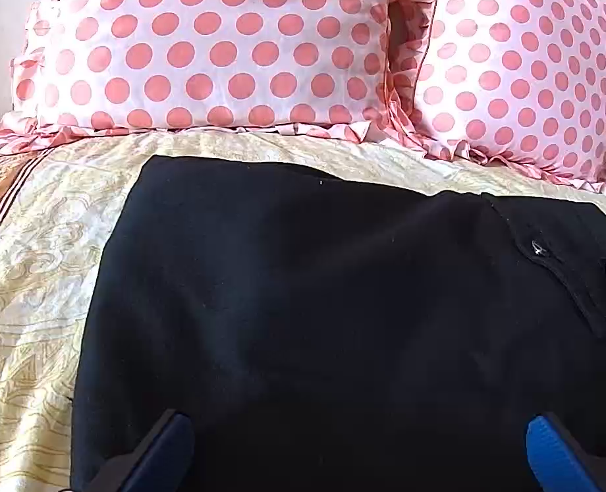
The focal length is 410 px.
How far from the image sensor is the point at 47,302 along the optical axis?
172 millimetres

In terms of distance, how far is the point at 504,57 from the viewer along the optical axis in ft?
1.437

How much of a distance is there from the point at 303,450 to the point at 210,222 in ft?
0.351

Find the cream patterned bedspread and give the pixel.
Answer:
(2, 337)

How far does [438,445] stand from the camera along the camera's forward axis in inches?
4.66

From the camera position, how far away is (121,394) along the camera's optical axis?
0.382ft

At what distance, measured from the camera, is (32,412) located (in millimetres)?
117

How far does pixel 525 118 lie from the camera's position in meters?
0.468

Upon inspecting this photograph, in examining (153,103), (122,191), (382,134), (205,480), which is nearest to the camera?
(205,480)

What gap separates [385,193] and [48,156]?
32.7 centimetres

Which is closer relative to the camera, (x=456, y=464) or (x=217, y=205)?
(x=456, y=464)

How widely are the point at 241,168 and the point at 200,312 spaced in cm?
9.3

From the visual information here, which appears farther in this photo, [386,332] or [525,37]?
[525,37]

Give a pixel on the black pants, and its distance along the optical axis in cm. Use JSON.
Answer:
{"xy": [338, 337], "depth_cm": 14.5}

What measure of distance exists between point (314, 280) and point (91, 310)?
91 mm

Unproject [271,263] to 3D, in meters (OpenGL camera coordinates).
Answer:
(-0.013, -0.007, -0.162)

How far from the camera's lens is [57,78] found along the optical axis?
1.164 ft

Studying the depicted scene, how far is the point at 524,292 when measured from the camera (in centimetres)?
18.2

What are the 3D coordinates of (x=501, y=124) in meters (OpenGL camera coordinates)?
(0.254, 0.170, -0.474)
